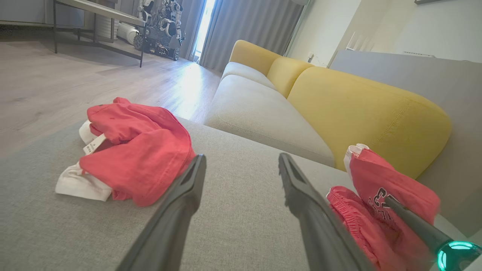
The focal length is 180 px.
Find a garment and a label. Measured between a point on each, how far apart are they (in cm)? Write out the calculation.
Garment: pixel (138, 166), depth ≈ 21.3 cm
Label: pixel (89, 149), depth ≈ 22.5 cm
Offset in the image plane ≈ 7.3 cm
Depth offset = 22.5 − 21.3 = 1.2 cm
Total distance = √(offset in the image plane² + depth offset²) = √(7.3² + 1.2²) = 7.4 cm
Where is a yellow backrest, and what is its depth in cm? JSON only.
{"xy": [359, 110], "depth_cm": 79.1}
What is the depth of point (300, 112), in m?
1.330
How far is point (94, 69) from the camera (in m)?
1.484
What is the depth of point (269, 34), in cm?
338.0
